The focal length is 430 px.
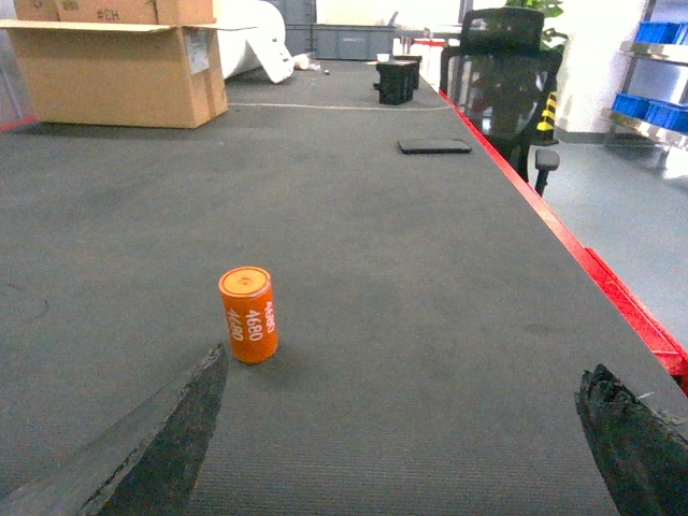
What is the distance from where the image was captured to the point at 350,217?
699 mm

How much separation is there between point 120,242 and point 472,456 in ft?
1.75

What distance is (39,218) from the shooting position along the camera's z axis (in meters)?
0.67

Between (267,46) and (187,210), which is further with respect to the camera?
(267,46)

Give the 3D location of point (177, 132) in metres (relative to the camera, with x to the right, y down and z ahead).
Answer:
(-0.460, -0.357, 1.134)

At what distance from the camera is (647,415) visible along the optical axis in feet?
0.26

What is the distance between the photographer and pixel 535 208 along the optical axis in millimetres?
753

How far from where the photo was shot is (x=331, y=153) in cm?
100.2

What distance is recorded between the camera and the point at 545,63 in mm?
1743

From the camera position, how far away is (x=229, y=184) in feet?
2.69

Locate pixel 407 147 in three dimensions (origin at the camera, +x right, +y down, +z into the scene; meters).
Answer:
(0.130, -0.281, 1.010)

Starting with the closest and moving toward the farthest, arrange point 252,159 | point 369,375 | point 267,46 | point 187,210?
point 369,375 < point 187,210 < point 252,159 < point 267,46

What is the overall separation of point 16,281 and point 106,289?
118 millimetres

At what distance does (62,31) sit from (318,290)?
1064 mm

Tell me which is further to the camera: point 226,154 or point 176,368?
point 226,154

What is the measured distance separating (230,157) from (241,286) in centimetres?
66.7

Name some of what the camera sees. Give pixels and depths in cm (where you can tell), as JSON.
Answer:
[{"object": "shelf", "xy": [646, 129]}, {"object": "orange cap", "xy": [248, 315], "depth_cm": 37.1}]

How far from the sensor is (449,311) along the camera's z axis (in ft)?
1.58
